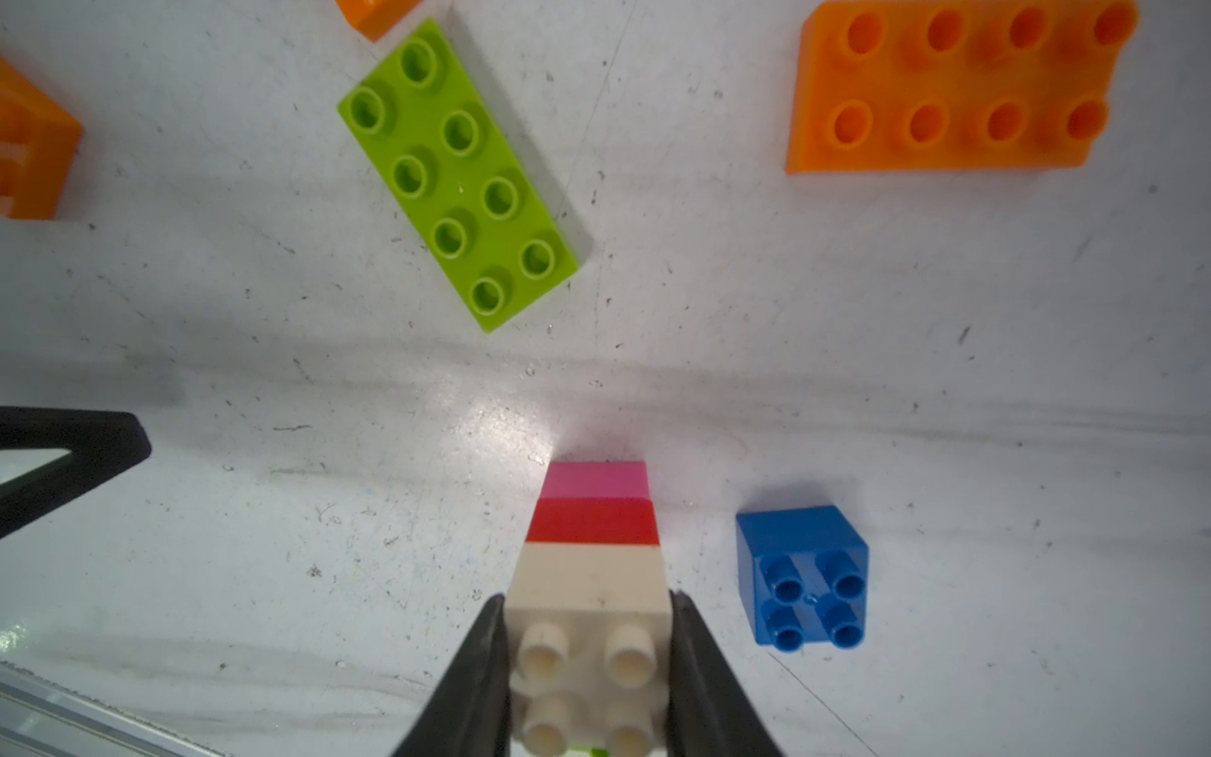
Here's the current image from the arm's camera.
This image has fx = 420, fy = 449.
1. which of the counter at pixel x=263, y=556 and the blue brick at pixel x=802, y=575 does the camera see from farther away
the counter
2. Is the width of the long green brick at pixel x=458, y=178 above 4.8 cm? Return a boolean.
false
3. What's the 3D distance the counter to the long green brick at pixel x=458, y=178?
14.6 cm
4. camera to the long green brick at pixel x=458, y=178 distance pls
10.7 cm
